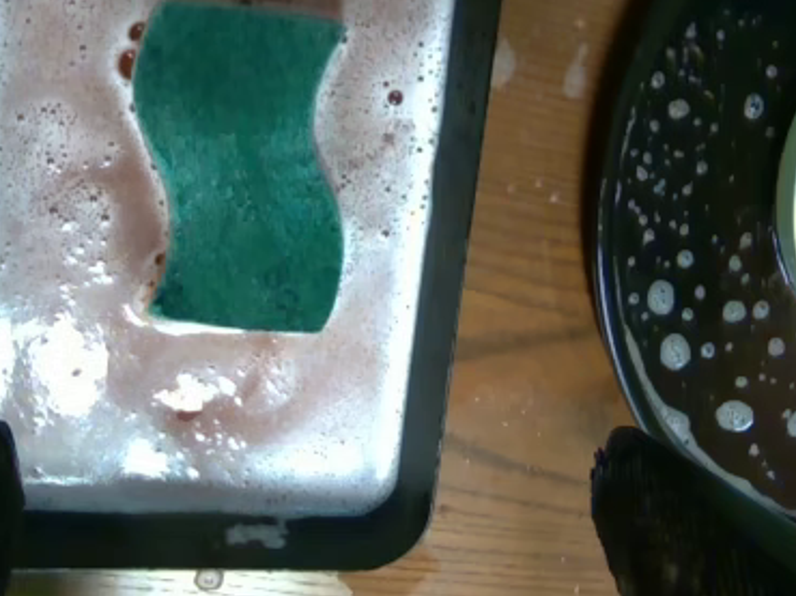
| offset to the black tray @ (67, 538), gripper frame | left 92 mm, down 155 mm, forward 112 mm |
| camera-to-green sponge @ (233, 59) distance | 239 mm |
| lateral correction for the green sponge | left |
